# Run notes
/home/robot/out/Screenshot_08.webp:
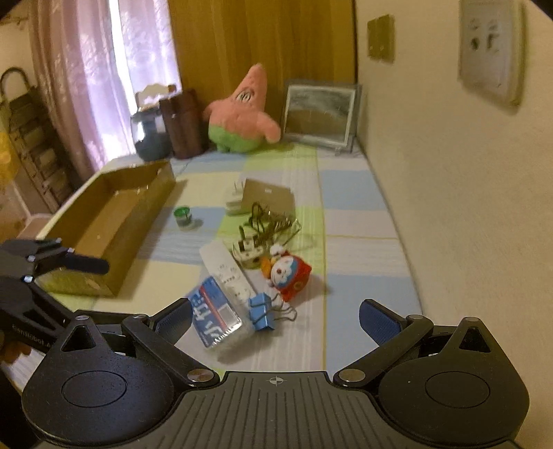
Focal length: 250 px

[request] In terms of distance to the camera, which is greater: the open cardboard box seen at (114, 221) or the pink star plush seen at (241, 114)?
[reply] the pink star plush
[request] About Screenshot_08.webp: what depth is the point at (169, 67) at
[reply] 126.6cm
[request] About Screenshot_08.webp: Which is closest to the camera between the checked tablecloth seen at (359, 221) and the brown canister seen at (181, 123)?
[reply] the checked tablecloth
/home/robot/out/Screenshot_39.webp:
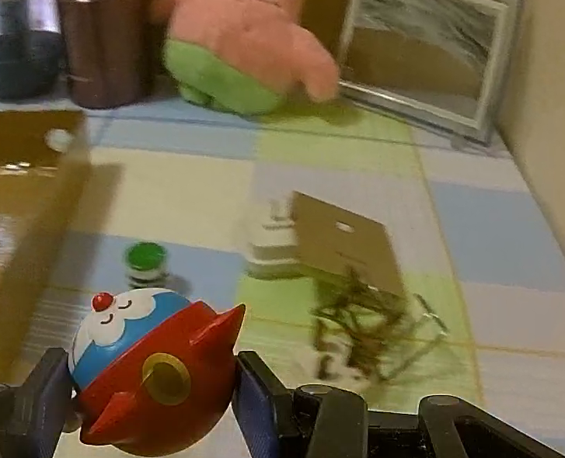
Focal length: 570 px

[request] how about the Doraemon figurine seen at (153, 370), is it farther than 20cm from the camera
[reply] no
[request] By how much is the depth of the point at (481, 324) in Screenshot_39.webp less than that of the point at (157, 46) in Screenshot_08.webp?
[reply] 74.8cm
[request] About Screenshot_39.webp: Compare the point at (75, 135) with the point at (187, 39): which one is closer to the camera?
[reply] the point at (75, 135)
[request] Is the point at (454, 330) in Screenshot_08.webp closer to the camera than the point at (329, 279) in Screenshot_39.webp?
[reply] yes
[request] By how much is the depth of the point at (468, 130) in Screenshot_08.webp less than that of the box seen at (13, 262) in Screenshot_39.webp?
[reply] 17.5cm
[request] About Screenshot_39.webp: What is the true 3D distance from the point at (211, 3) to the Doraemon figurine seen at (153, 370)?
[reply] 56.1cm
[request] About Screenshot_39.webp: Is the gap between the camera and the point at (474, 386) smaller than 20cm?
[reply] no
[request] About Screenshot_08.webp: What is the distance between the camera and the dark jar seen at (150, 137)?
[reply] 67.2cm
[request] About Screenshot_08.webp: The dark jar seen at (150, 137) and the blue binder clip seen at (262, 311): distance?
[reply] 66.2cm
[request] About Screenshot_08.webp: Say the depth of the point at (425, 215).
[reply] 28.0cm
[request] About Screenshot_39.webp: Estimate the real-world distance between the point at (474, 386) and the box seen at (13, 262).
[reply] 31.5cm
